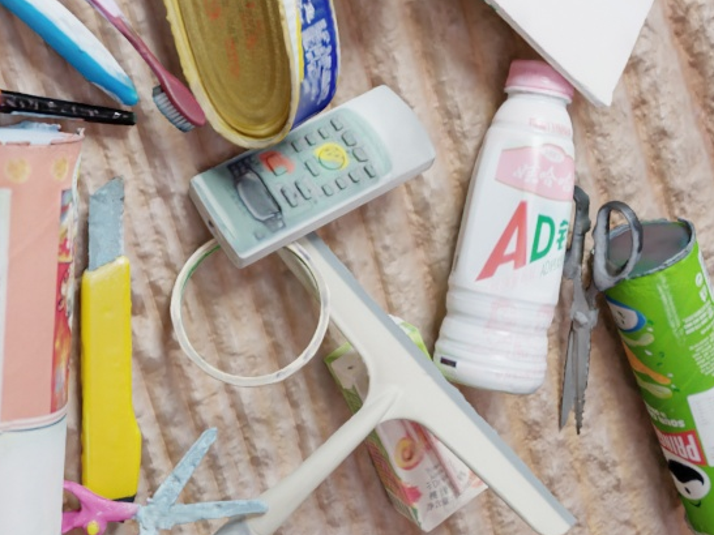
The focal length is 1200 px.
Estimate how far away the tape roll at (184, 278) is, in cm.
65.2
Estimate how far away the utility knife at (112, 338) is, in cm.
64.0
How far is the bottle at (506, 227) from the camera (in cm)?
72.3
